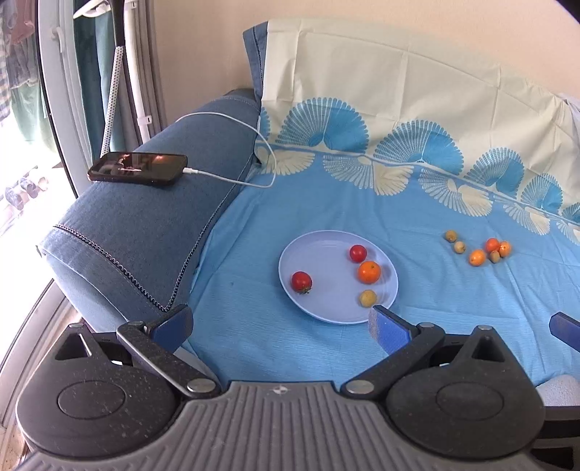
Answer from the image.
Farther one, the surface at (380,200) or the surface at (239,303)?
The surface at (380,200)

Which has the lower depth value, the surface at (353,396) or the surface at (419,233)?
The surface at (353,396)

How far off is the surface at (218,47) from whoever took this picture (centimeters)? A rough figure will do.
76 cm

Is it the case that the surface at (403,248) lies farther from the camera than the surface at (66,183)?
No

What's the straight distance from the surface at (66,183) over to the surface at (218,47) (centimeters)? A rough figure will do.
81 cm

